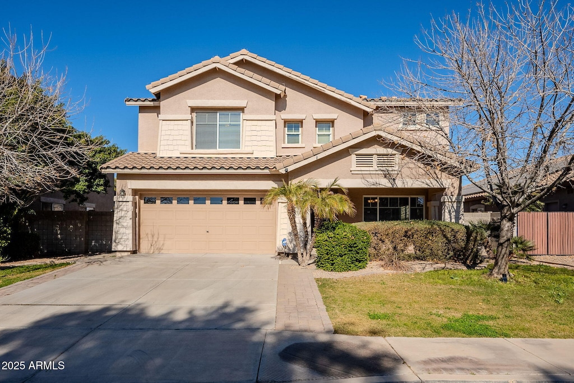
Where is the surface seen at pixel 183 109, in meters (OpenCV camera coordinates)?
(-4.27, -3.38, 16.19)

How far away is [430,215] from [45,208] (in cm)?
1918

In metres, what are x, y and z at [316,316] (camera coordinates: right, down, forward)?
(0.53, 2.25, 7.05)

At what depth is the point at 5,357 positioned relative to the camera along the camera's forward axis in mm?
5238

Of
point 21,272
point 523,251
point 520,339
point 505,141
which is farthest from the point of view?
point 523,251

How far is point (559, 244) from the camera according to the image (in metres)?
15.3

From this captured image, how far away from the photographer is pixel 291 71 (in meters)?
16.9

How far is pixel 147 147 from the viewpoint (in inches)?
659

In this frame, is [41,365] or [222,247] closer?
[41,365]

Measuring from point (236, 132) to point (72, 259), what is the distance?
7.73 meters

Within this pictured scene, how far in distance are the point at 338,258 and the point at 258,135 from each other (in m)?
6.64

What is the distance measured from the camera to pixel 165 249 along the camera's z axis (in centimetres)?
1513

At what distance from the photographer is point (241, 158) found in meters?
15.8

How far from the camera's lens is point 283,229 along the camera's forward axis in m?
14.4

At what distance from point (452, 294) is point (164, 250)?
10.5m

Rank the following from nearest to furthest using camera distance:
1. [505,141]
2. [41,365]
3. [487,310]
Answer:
1. [41,365]
2. [487,310]
3. [505,141]

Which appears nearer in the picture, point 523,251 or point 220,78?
point 523,251

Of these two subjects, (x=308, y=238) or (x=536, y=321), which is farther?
(x=308, y=238)

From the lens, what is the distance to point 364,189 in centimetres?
1581

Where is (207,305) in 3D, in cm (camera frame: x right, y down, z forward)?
(-159, 227, 782)

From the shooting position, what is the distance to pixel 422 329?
6430 millimetres

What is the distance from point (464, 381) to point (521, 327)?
105 inches

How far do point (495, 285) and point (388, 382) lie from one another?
6.37 metres
